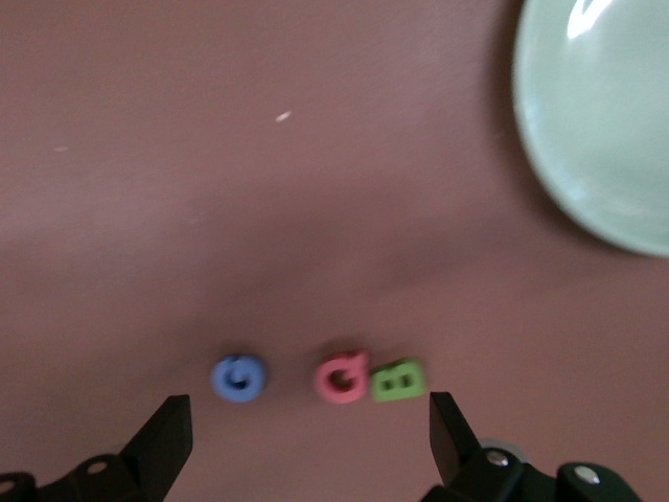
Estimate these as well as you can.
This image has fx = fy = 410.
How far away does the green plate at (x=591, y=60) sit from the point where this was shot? The photo places the green plate at a depth of 8.1 inches.
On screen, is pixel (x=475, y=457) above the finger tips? No.
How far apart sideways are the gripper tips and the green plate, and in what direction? Laterally, the green plate lies away from the gripper tips by 5.6 inches right.
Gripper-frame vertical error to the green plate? The TCP, moving up or down in the tool frame to center on the green plate, needs to go 6.0 inches up.
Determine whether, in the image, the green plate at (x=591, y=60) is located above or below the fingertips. The green plate at (x=591, y=60) appears above the fingertips in the image.
